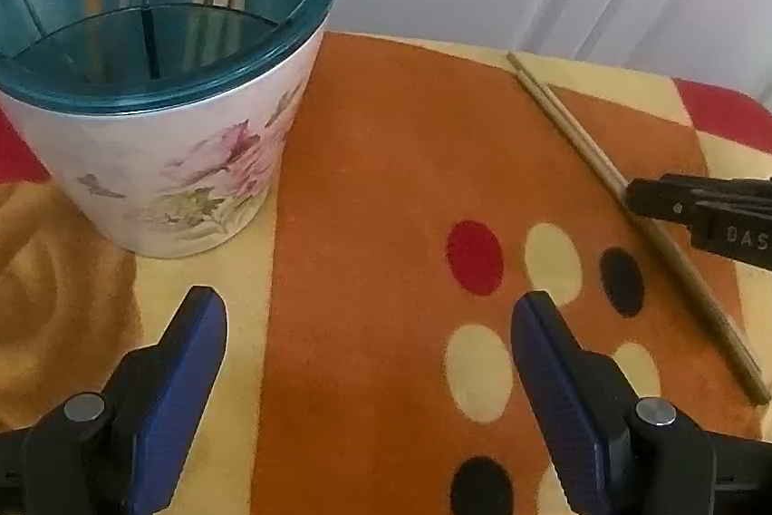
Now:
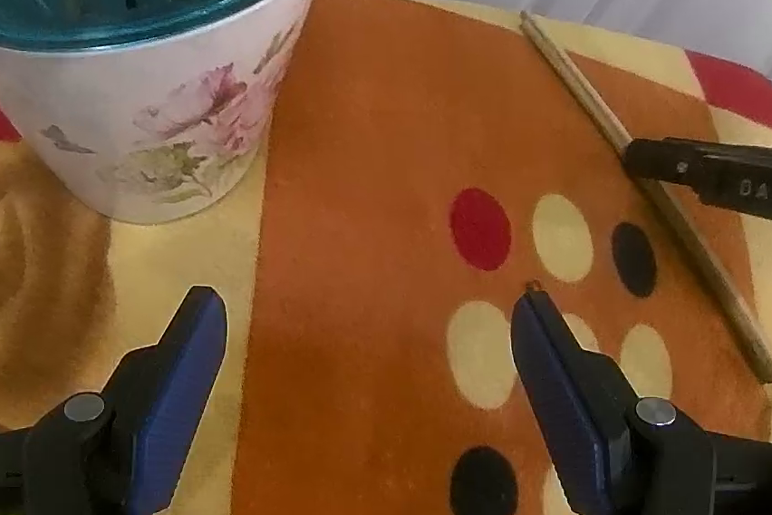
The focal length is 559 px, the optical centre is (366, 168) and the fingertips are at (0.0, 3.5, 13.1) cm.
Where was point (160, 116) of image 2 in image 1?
[184, 166]
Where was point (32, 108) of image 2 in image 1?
[67, 158]
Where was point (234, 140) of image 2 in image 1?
[248, 184]
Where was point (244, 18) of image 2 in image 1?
[255, 84]
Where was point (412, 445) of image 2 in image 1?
[414, 455]
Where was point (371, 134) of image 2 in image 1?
[372, 174]
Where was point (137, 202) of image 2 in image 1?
[160, 240]
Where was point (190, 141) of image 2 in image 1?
[210, 187]
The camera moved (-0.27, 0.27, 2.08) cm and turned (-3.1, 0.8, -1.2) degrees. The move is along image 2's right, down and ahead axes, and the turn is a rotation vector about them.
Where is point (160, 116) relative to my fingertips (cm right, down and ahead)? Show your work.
Match in image 1: (184, 166)
Lens distortion: too large to triangulate
Depth ≈ 12.8 cm
Right of the camera ≈ -5.0 cm
Down from the camera ≈ -1.2 cm
From the fingertips = (right, down, depth) − fingertips = (-5.0, -1.2, 12.8) − (0.0, 3.5, 13.1) = (-5.0, -4.7, -0.3) cm
Between the fingers? no
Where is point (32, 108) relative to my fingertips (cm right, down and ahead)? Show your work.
Match in image 1: (67, 158)
Lens distortion: too large to triangulate
Depth ≈ 11.9 cm
Right of the camera ≈ -8.2 cm
Down from the camera ≈ -1.5 cm
From the fingertips = (right, down, depth) − fingertips = (-8.2, -1.5, 11.9) − (0.0, 3.5, 13.1) = (-8.2, -5.0, -1.2) cm
Between the fingers? no
